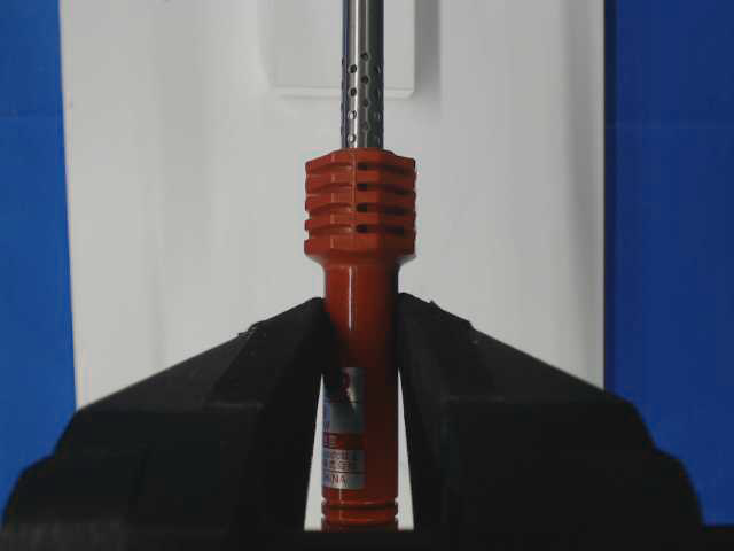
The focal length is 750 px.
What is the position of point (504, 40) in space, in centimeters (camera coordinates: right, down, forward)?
(6.0, -10.3, 31.4)

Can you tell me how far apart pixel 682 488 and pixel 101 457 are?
5.7cm

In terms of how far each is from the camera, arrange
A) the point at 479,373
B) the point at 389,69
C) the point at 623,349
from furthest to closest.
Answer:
the point at 623,349
the point at 389,69
the point at 479,373

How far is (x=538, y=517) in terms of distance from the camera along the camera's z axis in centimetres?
7.0

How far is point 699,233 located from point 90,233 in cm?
26.4

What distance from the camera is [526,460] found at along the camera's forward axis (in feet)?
0.249

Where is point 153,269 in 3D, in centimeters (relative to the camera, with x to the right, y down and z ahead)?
(-8.5, -0.7, 30.2)

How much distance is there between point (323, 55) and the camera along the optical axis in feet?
0.989

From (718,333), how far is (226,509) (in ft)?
1.058

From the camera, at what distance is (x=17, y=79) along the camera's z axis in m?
0.298

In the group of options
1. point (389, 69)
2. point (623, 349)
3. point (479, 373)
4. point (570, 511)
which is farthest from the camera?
point (623, 349)

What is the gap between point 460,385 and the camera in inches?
3.65

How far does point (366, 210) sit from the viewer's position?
155 millimetres

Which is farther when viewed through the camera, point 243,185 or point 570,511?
point 243,185

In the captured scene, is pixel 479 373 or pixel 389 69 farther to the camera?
pixel 389 69

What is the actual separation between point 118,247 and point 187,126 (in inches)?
2.20

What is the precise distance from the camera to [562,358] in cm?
32.3

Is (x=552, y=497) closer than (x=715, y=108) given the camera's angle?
Yes

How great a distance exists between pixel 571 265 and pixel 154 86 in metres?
0.189

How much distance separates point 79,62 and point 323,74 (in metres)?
0.097

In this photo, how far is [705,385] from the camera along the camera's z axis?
0.340 meters

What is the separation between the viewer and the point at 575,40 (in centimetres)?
31.8

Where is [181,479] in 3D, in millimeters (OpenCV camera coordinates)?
(-18, 19, 73)
